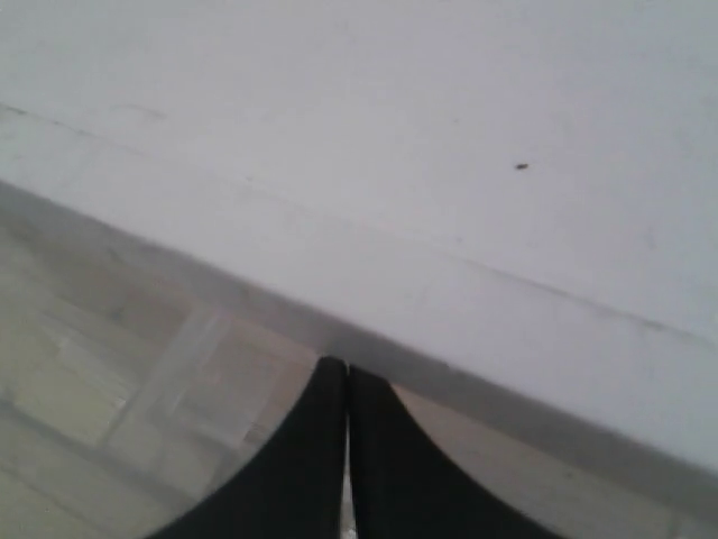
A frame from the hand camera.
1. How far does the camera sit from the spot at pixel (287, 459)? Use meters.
0.077 meters.
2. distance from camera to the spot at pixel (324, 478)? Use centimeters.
7.2 centimeters.
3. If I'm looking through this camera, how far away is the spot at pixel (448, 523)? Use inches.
2.4 inches.
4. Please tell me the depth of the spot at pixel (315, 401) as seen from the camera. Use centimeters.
9.4 centimeters.
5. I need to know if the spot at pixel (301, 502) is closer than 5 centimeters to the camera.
No.
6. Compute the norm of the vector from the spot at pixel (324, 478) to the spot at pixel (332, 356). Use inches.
1.6 inches.
